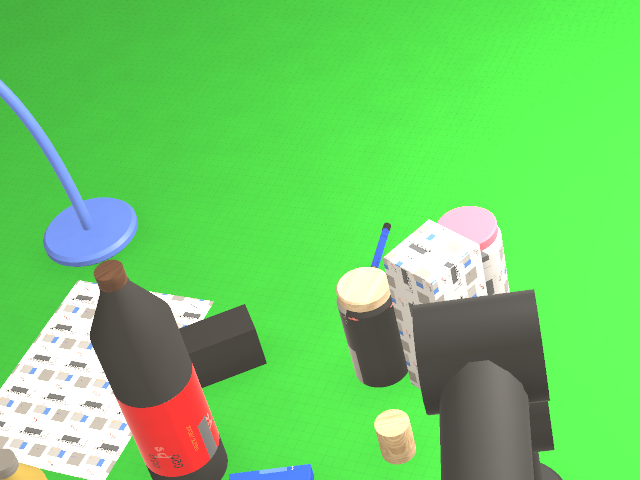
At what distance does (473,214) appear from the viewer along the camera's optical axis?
1.51m

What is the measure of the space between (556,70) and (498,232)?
1.680ft

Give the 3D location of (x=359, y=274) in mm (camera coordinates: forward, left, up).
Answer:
(1485, -44, -39)

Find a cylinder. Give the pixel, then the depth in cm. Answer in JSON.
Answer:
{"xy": [395, 436], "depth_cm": 142.4}

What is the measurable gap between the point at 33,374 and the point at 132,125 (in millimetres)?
511

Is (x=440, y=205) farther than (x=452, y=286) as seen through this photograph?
Yes

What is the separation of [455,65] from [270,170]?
33.4 cm

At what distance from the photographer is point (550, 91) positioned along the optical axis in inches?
74.79

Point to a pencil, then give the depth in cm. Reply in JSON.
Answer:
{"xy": [381, 245], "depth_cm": 171.2}

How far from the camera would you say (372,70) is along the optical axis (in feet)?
6.65

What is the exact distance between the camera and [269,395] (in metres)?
1.57

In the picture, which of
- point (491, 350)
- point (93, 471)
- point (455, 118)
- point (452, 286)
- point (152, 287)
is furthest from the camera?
point (455, 118)

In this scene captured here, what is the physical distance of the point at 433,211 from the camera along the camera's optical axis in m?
1.76

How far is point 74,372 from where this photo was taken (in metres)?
1.66

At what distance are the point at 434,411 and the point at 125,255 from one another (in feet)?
2.76

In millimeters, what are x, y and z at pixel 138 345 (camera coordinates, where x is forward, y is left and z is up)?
(1325, 181, -105)

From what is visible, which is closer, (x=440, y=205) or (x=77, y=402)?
(x=77, y=402)

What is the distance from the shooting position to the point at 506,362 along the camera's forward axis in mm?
1031

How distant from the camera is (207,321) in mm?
1595
